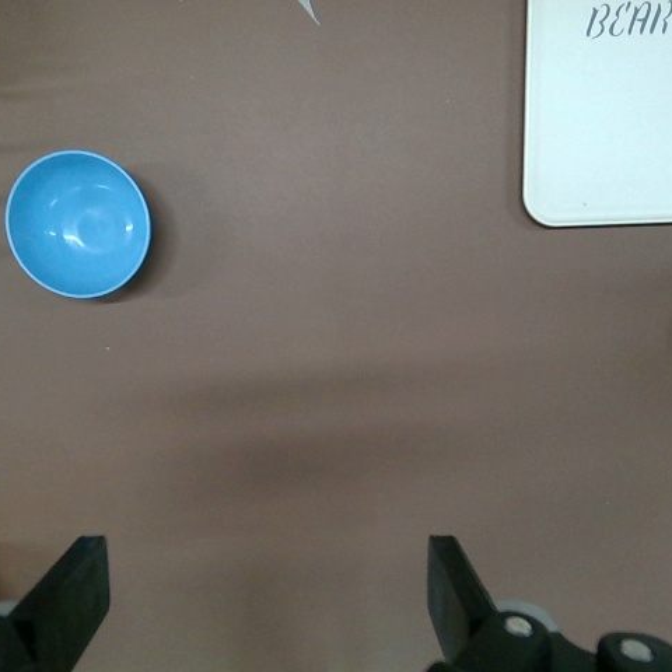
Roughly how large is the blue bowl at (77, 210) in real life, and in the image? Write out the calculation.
Actual size ≈ 13.6 cm
Opposite edges: (24, 171), (131, 278)
Apparent size = sqrt((131 - 24)^2 + (278 - 171)^2) = 151 px
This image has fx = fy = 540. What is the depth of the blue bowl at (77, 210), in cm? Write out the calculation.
Depth = focal length * actual size / apparent size = 540 * 13.6 / 151 = 48.6 cm
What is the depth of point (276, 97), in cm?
53.2
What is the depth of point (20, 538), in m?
0.61
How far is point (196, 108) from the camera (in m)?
0.53
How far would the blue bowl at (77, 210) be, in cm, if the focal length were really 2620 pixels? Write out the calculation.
Depth = focal length * actual size / apparent size = 2620 * 13.6 / 151 = 236.0 cm
